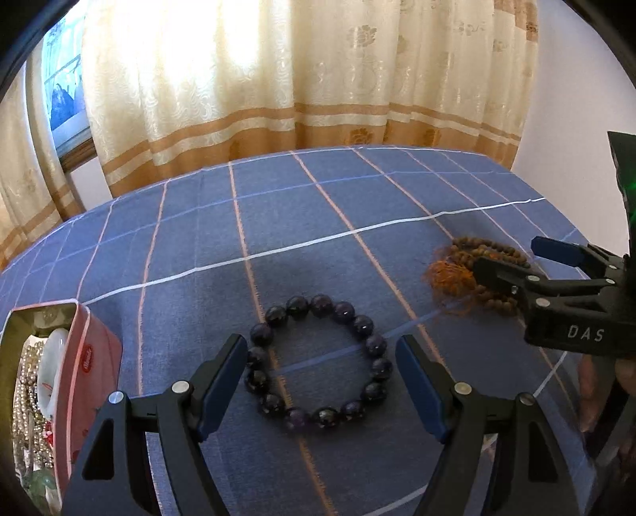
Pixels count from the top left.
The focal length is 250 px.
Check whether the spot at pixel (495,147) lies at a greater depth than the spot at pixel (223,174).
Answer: yes
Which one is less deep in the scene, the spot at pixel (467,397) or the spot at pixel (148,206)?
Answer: the spot at pixel (467,397)
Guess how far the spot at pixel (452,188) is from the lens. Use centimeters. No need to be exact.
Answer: 27 cm
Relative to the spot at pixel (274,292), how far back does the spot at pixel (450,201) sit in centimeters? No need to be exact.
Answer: 9 cm
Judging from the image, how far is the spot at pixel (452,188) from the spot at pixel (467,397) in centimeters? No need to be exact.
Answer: 29 cm
